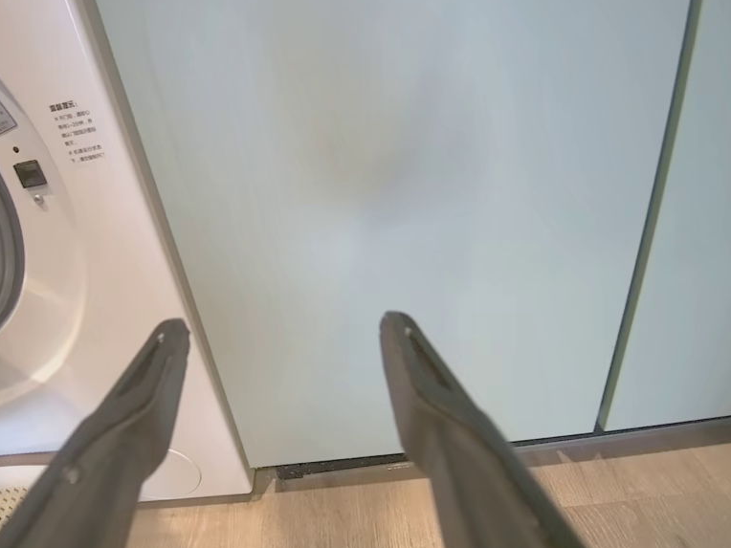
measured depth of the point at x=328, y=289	0.443 meters
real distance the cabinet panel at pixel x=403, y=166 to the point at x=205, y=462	0.427 meters
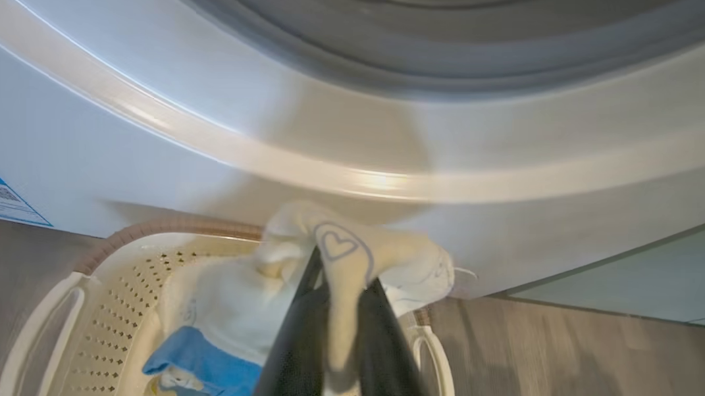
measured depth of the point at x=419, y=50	0.175 meters
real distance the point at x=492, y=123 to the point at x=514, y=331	0.463 meters
